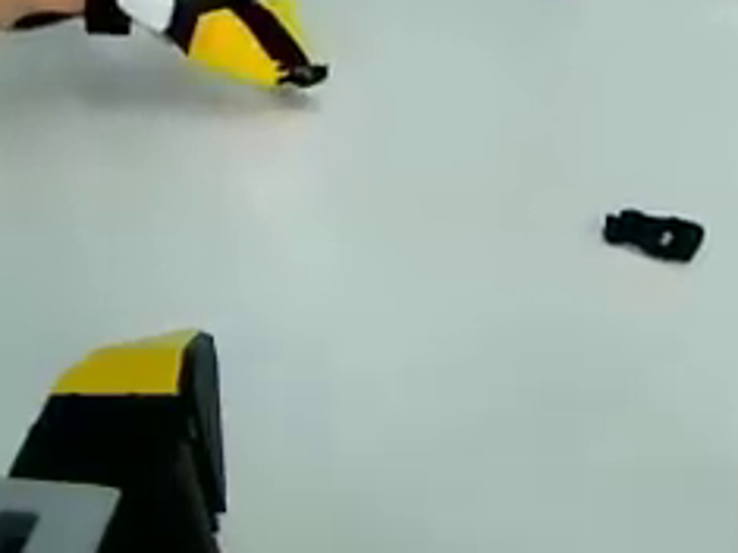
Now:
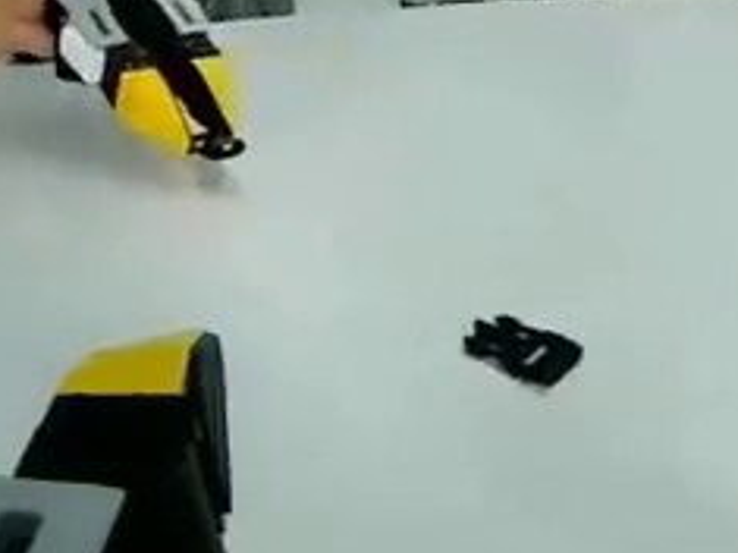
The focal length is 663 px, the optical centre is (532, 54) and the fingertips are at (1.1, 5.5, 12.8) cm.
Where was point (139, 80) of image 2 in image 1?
[215, 21]
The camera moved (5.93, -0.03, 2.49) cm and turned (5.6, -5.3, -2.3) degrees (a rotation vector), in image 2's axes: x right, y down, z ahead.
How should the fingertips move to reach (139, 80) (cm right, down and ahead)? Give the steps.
Match in image 1: (215, 21)
Lens distortion: too large to triangulate
Estimated depth ≈ 28.0 cm
Right of the camera ≈ -19.0 cm
Down from the camera ≈ 1.2 cm
From the fingertips = (right, down, depth) - fingertips = (-19.0, 1.2, 28.0) - (1.1, 5.5, 12.8) = (-20.1, -4.3, 15.2) cm
Would closing now pinch that exact spot? no
